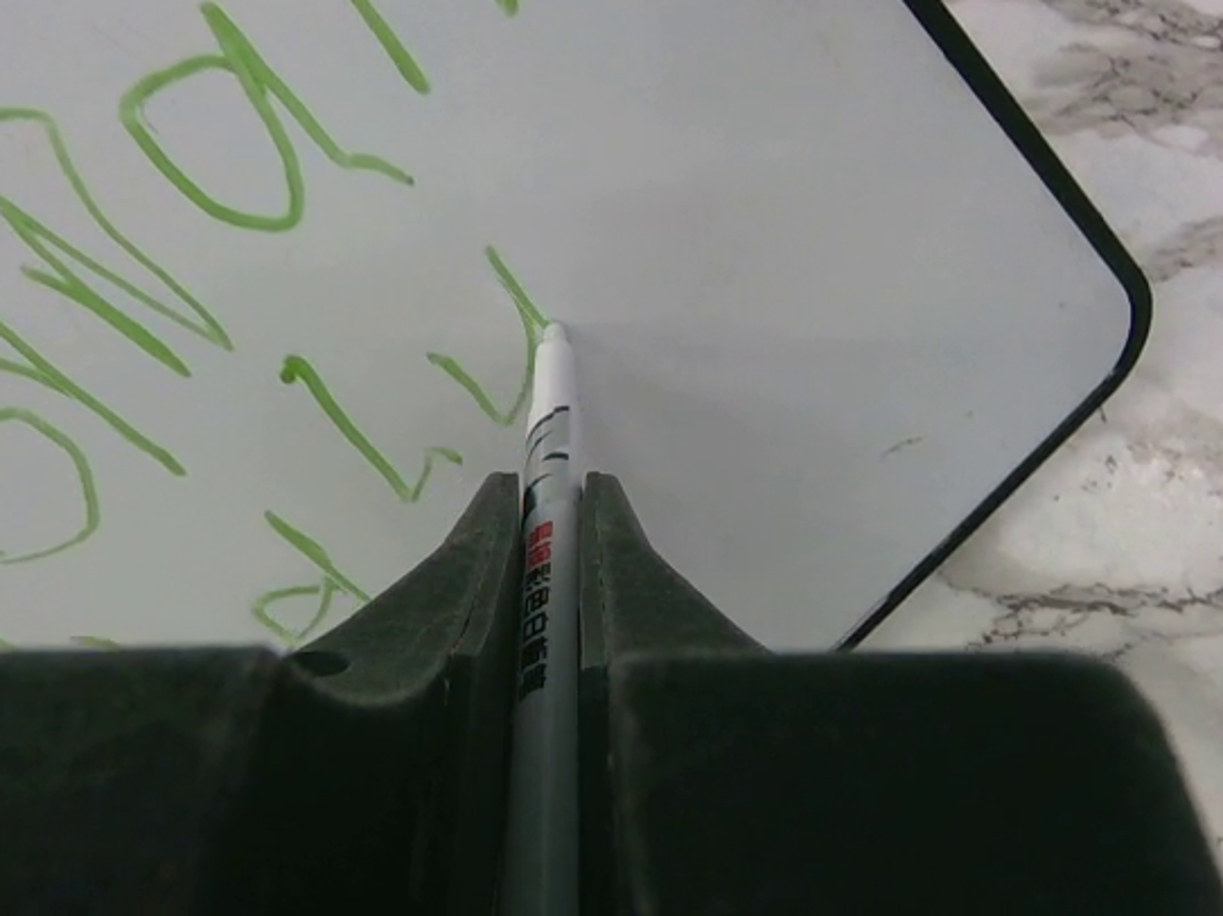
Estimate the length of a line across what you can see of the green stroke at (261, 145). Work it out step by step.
True size ≈ 2.7 cm
Edge pixels: (204, 210), (300, 102)
Size in pixels = √((300 - 204)² + (210 - 102)²) = 144 px
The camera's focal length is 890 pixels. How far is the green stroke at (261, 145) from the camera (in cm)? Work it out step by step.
Depth = focal length × true size / size in pixels = 890 × 2.7 / 144 = 16.7 cm
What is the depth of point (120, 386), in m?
0.174
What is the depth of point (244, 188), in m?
0.164
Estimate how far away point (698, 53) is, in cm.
17.4
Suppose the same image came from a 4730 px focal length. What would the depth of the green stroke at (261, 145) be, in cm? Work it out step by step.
Depth = focal length × true size / size in pixels = 4730 × 2.7 / 144 = 88.7 cm
